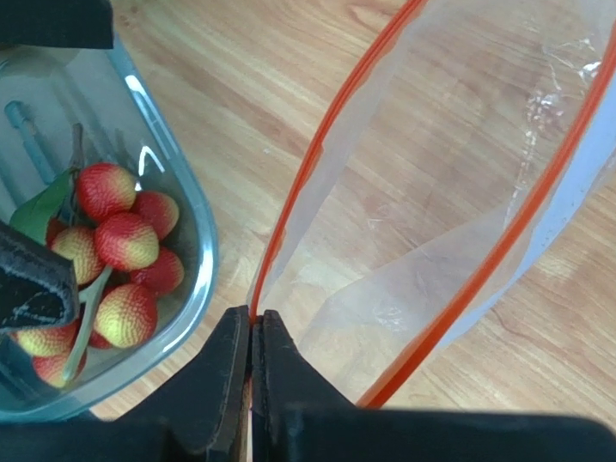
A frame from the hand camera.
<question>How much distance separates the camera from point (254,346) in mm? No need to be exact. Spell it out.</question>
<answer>One hundred fifteen millimetres.</answer>
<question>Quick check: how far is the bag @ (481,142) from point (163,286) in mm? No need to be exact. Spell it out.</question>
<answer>Two hundred twenty-one millimetres.</answer>
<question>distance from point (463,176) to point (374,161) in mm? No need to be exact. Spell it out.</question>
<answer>Fifty-six millimetres.</answer>
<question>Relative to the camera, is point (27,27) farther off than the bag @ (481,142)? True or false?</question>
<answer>False.</answer>
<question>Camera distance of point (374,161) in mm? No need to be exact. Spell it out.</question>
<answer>Three hundred seventy millimetres.</answer>
